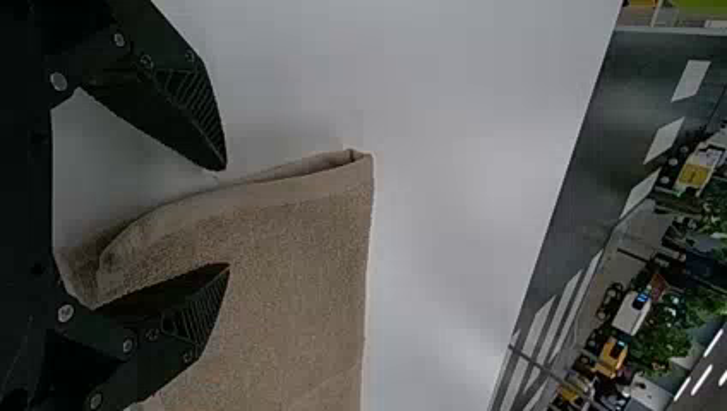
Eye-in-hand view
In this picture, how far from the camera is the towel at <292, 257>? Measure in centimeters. 24.1 centimeters
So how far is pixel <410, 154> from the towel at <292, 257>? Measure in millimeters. 123 millimeters
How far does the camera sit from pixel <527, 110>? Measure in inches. 15.7 inches
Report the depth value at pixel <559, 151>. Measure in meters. 0.511 meters
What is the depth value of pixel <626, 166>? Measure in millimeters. 4581 millimeters
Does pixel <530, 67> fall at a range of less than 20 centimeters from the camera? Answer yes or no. no
